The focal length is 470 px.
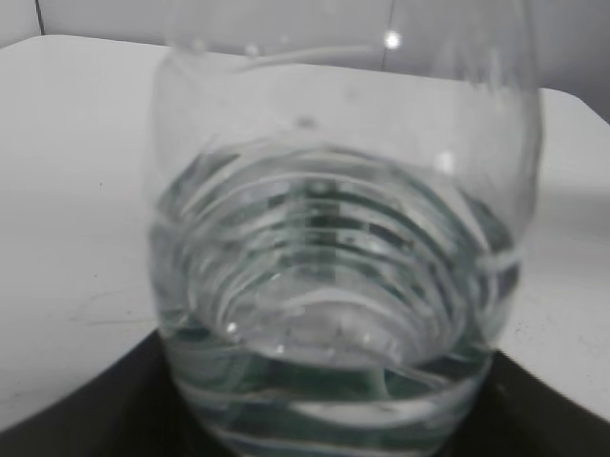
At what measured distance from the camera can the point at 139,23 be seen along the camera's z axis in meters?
0.50

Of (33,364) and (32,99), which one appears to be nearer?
(33,364)

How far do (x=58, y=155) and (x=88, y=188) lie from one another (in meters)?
0.05

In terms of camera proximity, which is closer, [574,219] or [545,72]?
[574,219]

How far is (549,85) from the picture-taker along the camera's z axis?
0.46 meters

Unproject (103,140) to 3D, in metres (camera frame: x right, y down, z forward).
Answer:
(-0.128, -0.046, 0.300)

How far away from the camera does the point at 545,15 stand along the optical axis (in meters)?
0.43

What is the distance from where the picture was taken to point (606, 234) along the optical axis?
0.760ft

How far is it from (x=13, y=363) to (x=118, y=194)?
10.8cm

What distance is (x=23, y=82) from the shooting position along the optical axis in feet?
1.26

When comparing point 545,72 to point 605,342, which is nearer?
point 605,342

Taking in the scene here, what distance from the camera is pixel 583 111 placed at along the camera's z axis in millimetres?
379

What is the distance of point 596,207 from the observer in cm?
25.4

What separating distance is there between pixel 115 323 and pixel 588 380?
0.17 meters

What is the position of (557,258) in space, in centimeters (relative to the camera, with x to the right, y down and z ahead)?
(11.5, 2.1, 21.5)

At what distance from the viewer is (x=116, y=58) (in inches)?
17.74

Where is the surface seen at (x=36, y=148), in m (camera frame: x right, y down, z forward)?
(-0.163, -0.040, 0.288)

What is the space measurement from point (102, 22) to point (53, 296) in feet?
1.36

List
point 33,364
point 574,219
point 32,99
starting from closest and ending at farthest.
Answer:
point 33,364
point 574,219
point 32,99

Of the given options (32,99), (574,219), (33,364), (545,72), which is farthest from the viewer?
(545,72)

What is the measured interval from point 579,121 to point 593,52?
12.2 cm

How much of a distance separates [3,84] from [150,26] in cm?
16.9

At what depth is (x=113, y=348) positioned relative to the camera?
0.16 meters
